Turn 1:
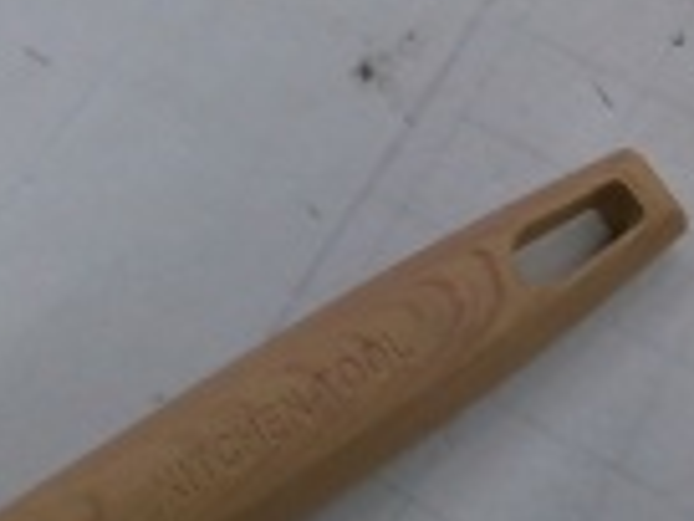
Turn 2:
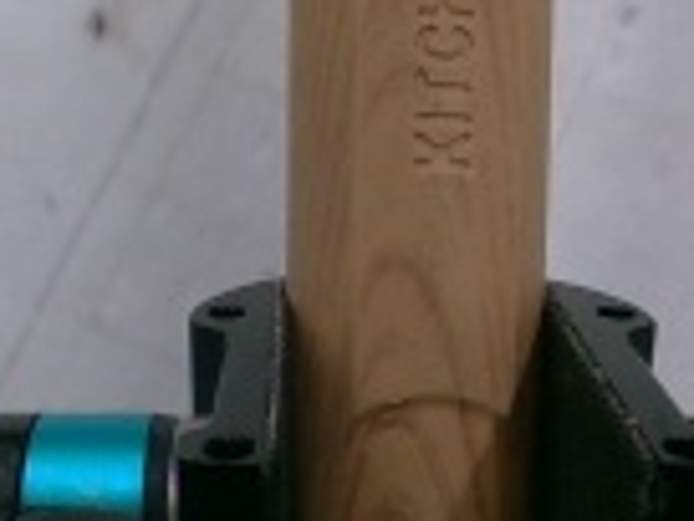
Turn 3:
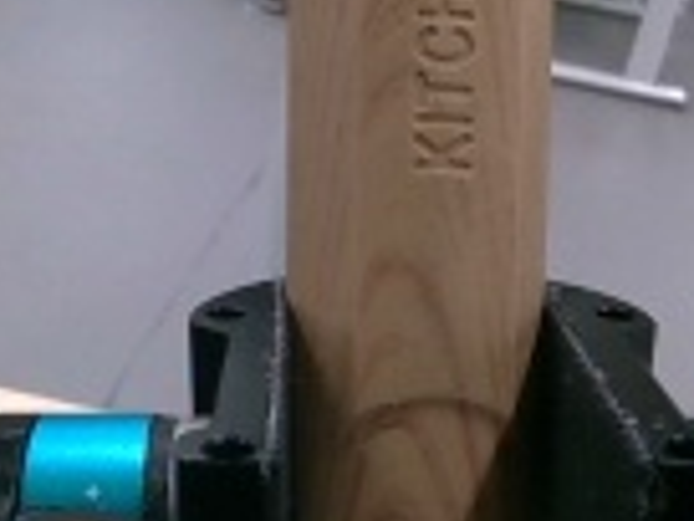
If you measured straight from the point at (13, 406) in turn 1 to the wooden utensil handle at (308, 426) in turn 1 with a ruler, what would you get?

4.9 centimeters

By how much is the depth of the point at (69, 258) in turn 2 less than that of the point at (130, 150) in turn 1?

3.6 centimeters

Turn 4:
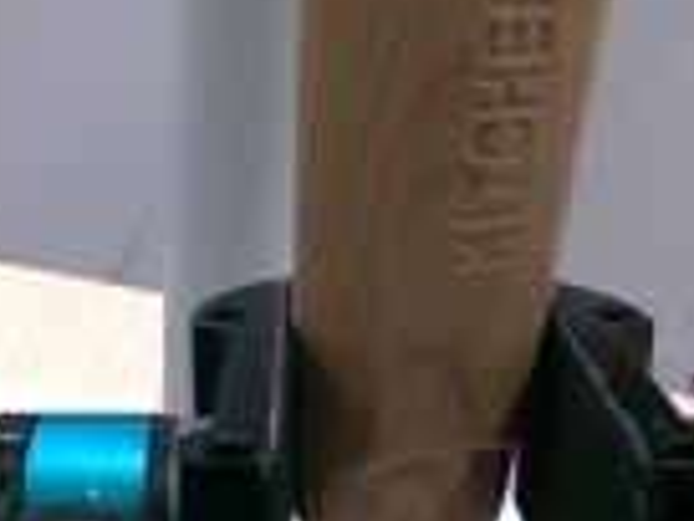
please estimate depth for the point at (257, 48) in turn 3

285.2 centimeters

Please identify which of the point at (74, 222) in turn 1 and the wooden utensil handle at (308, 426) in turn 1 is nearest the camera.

The wooden utensil handle at (308, 426) in turn 1

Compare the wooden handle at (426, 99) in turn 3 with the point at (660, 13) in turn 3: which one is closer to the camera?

The wooden handle at (426, 99) in turn 3

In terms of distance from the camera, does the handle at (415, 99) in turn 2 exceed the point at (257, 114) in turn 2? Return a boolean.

False

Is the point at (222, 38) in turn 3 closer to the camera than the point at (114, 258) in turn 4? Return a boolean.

False

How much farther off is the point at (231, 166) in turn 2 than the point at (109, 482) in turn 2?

7.1 centimeters

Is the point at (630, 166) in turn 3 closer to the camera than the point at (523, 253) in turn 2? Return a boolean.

False

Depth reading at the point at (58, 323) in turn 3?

168.9 centimeters

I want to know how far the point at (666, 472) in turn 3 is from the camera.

7.6 centimeters

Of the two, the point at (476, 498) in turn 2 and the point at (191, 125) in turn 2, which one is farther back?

The point at (191, 125) in turn 2

